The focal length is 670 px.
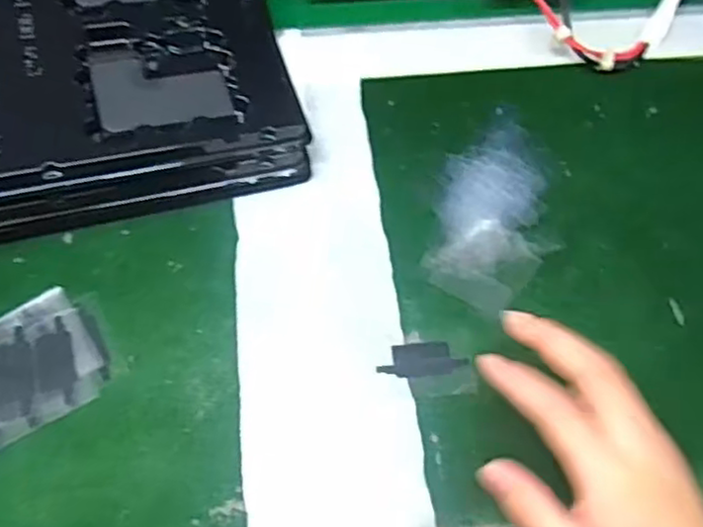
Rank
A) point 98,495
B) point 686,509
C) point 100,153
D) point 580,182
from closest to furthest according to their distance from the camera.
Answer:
point 686,509 < point 98,495 < point 100,153 < point 580,182

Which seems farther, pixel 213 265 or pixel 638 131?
pixel 638 131

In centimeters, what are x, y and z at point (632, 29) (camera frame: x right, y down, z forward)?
(20.5, -17.2, 48.6)

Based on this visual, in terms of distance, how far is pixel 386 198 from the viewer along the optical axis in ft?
1.378

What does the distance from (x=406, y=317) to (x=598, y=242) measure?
0.130m

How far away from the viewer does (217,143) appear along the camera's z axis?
39.5 centimetres

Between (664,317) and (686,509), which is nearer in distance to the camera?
(686,509)

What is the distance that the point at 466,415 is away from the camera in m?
0.363

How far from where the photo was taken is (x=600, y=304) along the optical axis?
0.394 meters

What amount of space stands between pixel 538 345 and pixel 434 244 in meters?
0.104

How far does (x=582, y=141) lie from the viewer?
446 millimetres

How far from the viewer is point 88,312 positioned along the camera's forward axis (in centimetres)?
37.7

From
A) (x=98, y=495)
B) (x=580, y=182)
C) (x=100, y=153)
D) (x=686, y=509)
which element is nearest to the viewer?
(x=686, y=509)

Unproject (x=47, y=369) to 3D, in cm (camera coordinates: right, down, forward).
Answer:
(-16.3, 5.6, 35.8)

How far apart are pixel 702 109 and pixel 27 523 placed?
493mm

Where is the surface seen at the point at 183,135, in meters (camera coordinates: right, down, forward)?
(-0.099, -0.075, 0.389)

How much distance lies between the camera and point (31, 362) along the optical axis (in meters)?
0.360

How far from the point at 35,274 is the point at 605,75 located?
0.398 metres

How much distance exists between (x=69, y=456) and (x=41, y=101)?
19.6cm

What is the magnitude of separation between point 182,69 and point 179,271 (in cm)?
13.0

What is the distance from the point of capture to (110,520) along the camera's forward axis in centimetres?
33.0

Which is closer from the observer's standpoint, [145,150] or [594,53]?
[145,150]

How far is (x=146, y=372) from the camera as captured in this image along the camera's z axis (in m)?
0.362
